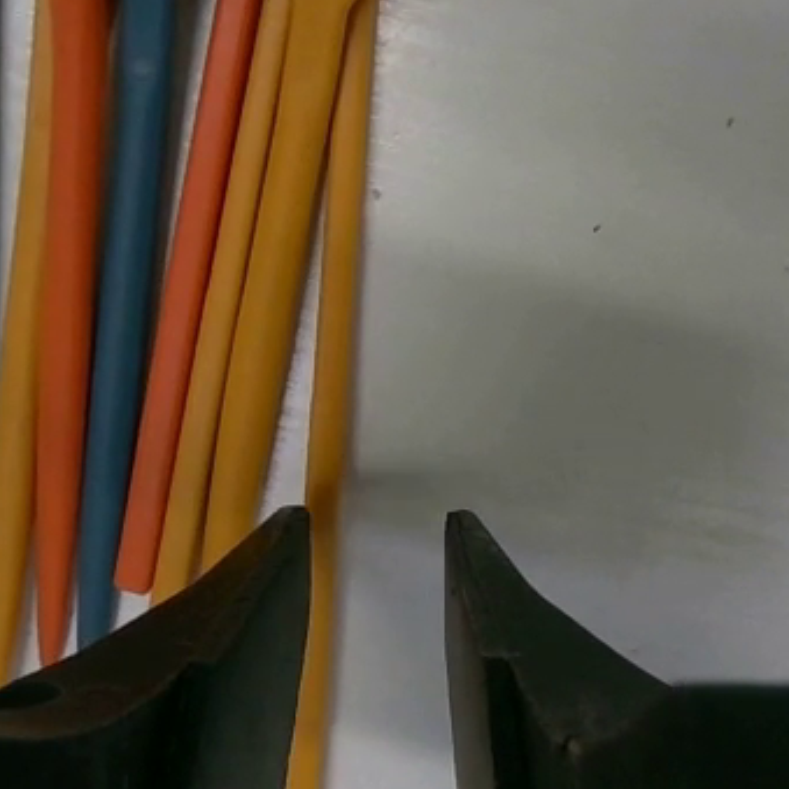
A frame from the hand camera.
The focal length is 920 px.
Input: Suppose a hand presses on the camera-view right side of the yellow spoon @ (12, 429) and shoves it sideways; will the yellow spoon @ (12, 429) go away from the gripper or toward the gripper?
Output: Away from the gripper.
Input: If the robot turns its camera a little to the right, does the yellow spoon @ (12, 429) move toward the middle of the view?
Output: No.
